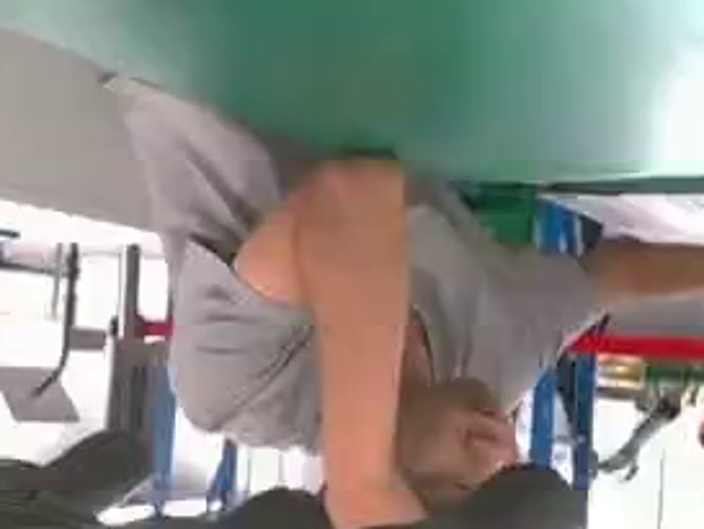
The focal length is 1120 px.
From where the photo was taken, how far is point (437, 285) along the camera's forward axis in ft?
3.679

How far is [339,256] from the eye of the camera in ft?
2.772

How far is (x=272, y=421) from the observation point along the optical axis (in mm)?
1040

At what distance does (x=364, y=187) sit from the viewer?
848 millimetres

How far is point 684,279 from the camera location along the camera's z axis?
1.235 metres

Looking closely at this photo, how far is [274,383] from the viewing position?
1.020 meters
